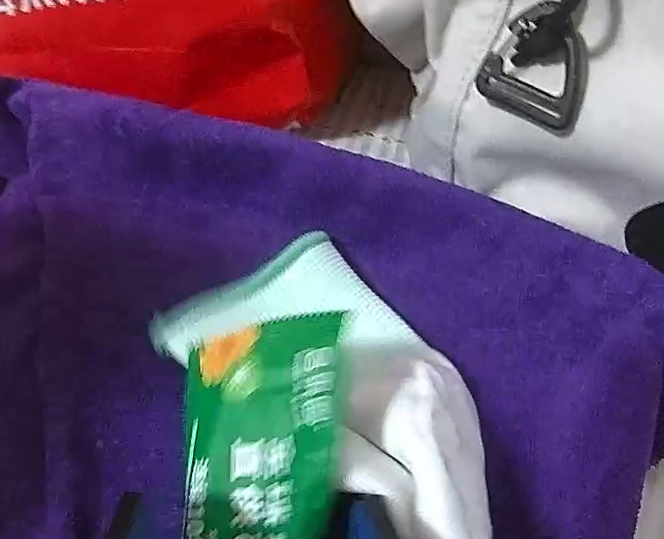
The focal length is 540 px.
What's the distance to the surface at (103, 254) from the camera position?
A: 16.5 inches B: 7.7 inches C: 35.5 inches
B: 7.7 inches
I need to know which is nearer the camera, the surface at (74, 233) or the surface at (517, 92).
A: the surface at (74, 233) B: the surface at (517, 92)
B: the surface at (517, 92)
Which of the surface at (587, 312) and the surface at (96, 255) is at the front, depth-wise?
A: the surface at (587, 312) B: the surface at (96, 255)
A: the surface at (587, 312)
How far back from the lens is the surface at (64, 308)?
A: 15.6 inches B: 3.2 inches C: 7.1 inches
C: 7.1 inches
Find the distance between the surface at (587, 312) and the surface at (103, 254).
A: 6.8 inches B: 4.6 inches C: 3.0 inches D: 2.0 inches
A: 6.8 inches
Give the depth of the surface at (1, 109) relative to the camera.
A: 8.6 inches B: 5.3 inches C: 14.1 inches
A: 8.6 inches
